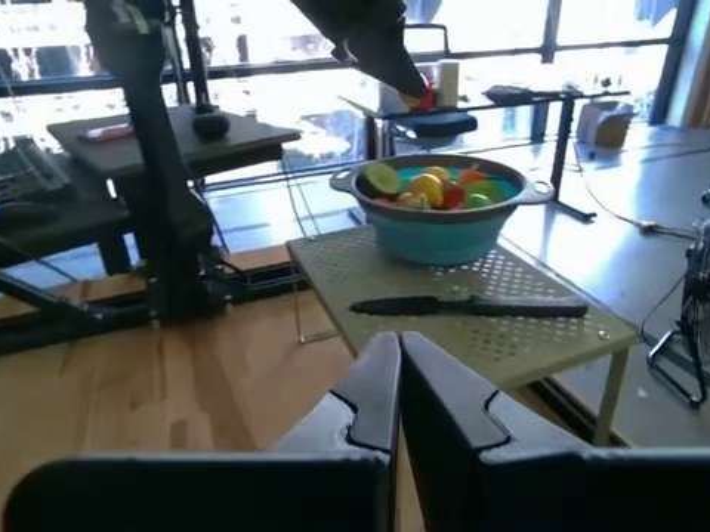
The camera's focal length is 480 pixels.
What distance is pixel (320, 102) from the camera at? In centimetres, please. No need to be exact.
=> Somewhere near 372 centimetres.
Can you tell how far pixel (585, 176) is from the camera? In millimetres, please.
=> 3691 millimetres.
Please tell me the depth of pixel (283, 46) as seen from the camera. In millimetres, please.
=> The camera is 3488 millimetres from pixel (283, 46).
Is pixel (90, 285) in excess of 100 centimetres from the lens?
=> No.
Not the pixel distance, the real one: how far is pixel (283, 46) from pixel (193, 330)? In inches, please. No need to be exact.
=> Estimated: 129 inches.
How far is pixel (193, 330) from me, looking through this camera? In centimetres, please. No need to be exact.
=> Looks like 70 centimetres.
